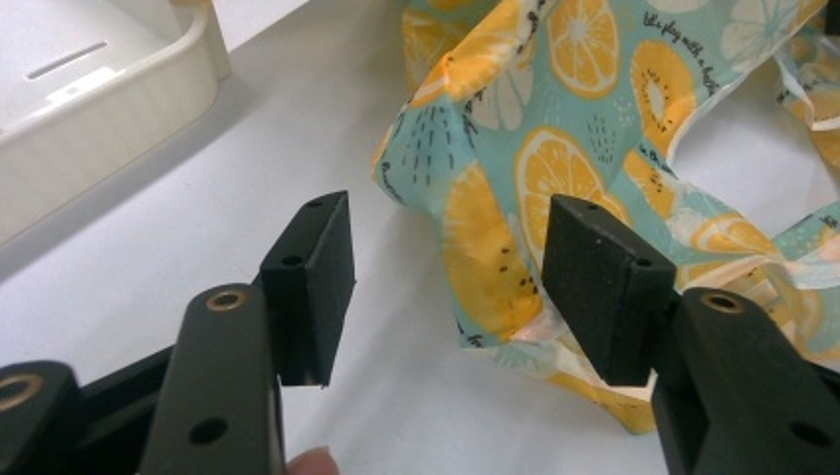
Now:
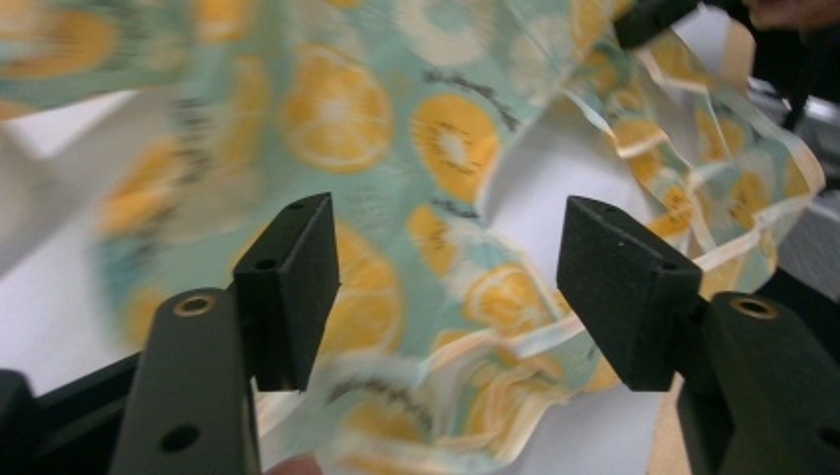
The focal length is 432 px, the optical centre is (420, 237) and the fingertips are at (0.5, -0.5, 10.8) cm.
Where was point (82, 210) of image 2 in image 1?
[257, 109]
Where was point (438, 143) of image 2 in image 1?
[646, 91]
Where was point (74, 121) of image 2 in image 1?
[261, 18]
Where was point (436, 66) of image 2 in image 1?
[656, 10]
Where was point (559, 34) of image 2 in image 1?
[788, 0]
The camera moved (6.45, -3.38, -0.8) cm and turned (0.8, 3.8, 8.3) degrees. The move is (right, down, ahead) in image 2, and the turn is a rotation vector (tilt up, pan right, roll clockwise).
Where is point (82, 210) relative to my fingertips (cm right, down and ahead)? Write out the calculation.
In image 1: (257, 109)
Lens distortion: small
With the camera's turn undone = (257, 109) rotated by (-0.8, -3.8, -8.3) degrees = (207, 139)
Shift in x = 207 - 82 = 125 px
Pixels from centre = 207 - 420 = -213 px
Depth = (focal length * move right - pixels from centre * move ahead) / shift = (432 * 6.45 - (-213) * (-0.8)) / 125 = (2786.4 - 170.4) / 125 = 2616 / 125 = 20.9 cm
Right of the camera ≈ -16.5 cm
Down from the camera ≈ -1.3 cm
Offset = (right, down, depth) - fingertips = (-16.5, -1.3, 20.9) - (0.5, -0.5, 10.8) = (-17.0, -0.8, 10.1) cm
Between the fingers? no
